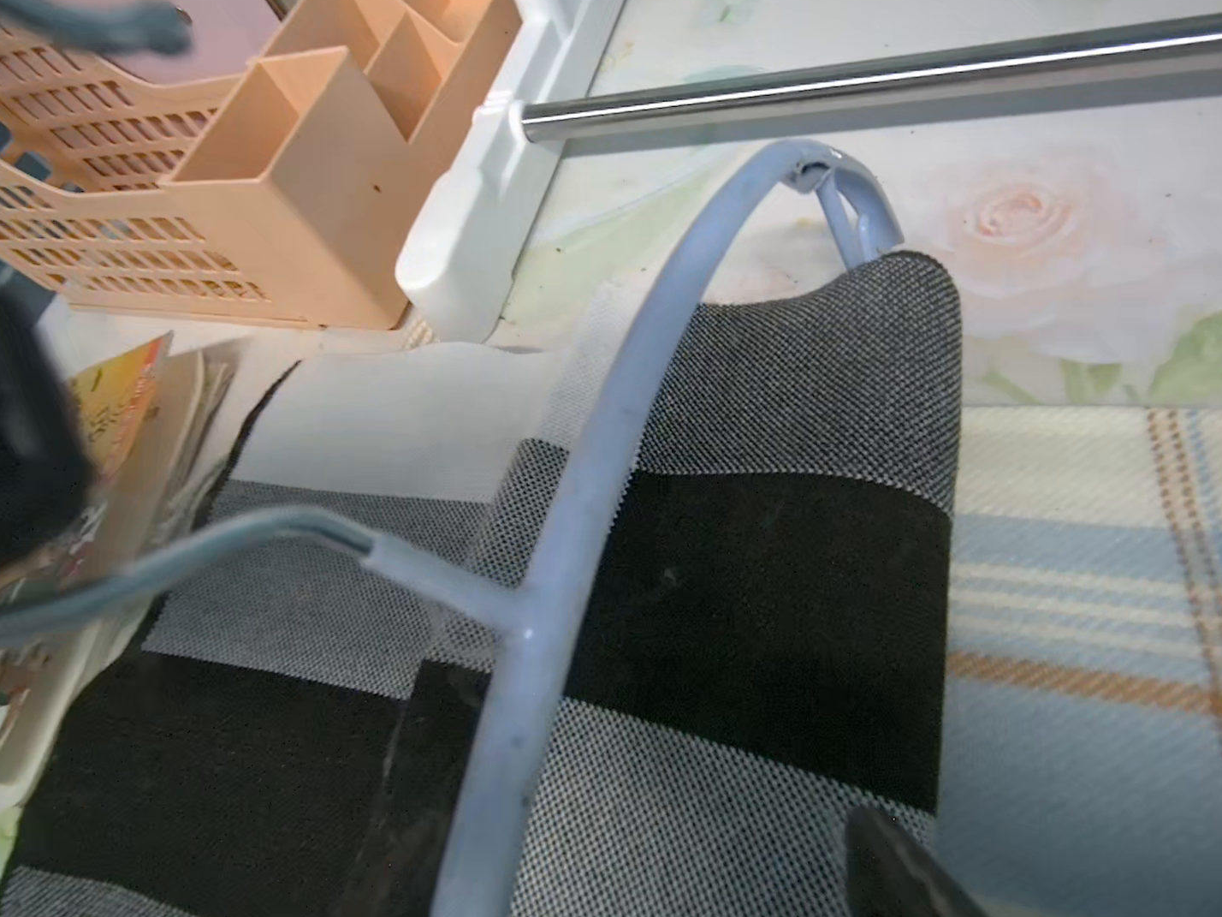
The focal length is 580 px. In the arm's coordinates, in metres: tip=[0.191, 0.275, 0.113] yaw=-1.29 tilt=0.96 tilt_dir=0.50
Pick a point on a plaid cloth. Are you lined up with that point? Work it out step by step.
Plaid cloth: at (1195, 728)
Going straight down, the gripper lands at: (713, 830)
Error right in the image ≈ 0.125 m
Error up in the image ≈ 0.023 m
Image right, in the arm's axes = (cos(yaw), sin(yaw)) = (cos(-1.29), sin(-1.29)) = (0.277, -0.961)
Image up, in the arm's axes = (-sin(yaw), cos(yaw)) = (0.961, 0.277)
Move = error right × image right + error up × image up = 0.125 × (0.277, -0.961) + 0.023 × (0.961, 0.277) = (0.057, -0.114) m
Target = tip + move = (0.191, 0.275) + (0.057, -0.114) = (0.248, 0.161) m
Length of the move = √(0.057² + (-0.114)²) = 0.127 m
Lined up (within 0.02 m)? 0.127 ≥ 0.02, so no
